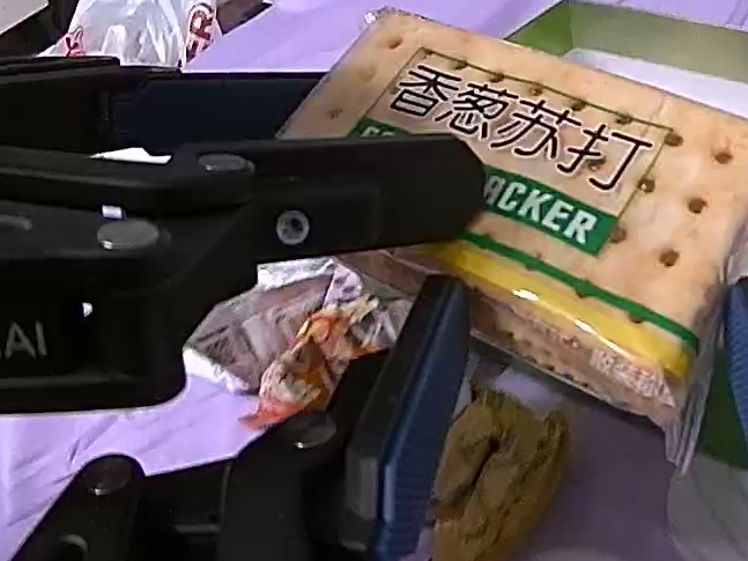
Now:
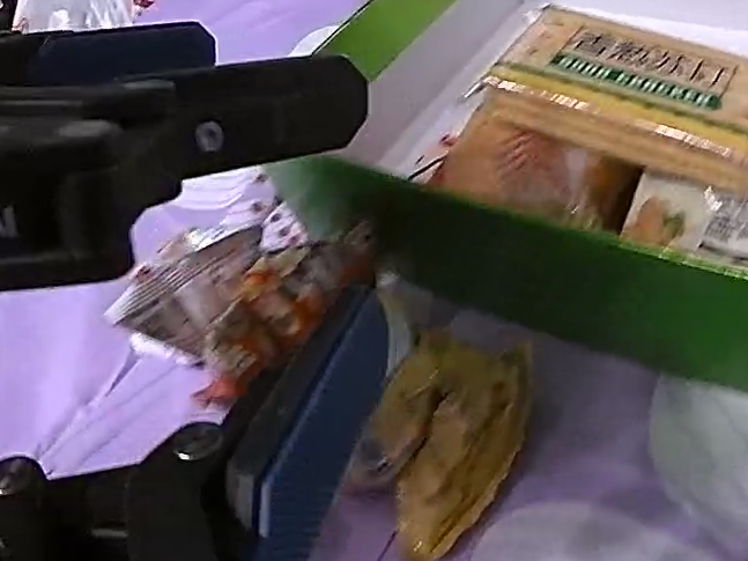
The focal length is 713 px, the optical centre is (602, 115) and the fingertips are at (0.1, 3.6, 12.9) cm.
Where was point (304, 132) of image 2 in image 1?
[403, 226]
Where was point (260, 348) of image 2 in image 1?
[323, 383]
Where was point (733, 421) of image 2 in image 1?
[746, 497]
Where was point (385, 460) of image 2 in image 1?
[436, 496]
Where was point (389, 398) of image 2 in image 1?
[452, 438]
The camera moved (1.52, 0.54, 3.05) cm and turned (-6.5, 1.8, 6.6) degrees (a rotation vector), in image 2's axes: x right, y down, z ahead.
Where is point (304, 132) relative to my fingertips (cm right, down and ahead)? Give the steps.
Same point in image 1: (403, 226)
Lens distortion: too large to triangulate
Depth by eye ≈ 12.1 cm
Right of the camera ≈ -5.4 cm
Down from the camera ≈ 0.3 cm
From the fingertips = (right, down, depth) − fingertips = (-5.4, 0.3, 12.1) − (0.1, 3.6, 12.9) = (-5.5, -3.3, -0.8) cm
Between the fingers? no
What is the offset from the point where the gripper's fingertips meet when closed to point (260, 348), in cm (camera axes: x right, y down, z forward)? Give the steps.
Same point in image 1: (323, 383)
Lens distortion: too large to triangulate
Depth by eye ≈ 20.9 cm
Right of the camera ≈ -11.4 cm
Down from the camera ≈ 7.8 cm
From the fingertips = (right, down, depth) − fingertips = (-11.4, 7.8, 20.9) − (0.1, 3.6, 12.9) = (-11.5, 4.2, 8.0) cm
Between the fingers? no
